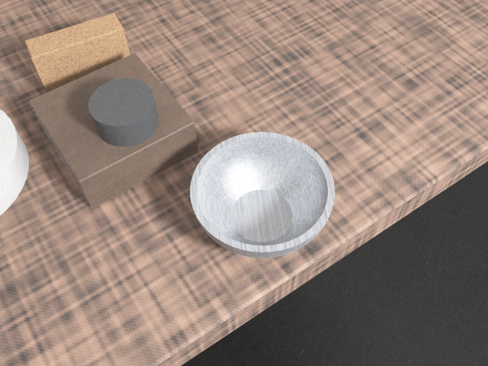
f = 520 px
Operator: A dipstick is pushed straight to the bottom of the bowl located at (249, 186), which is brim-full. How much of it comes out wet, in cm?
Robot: 3.3 centimeters
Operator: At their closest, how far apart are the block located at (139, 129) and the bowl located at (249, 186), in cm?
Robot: 2.8 centimeters
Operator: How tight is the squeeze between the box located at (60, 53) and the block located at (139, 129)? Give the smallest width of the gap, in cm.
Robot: 1.9 centimeters
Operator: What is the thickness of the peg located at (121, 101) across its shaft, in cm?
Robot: 4.3 centimeters
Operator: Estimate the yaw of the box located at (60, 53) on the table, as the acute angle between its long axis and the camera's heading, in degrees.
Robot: 65°
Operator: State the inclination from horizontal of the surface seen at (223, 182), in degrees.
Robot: 51°
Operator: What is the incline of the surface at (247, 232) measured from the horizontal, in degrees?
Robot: 1°
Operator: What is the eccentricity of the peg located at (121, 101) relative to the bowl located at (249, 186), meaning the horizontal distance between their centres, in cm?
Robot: 10.8 centimeters
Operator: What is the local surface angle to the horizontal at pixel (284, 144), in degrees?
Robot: 81°
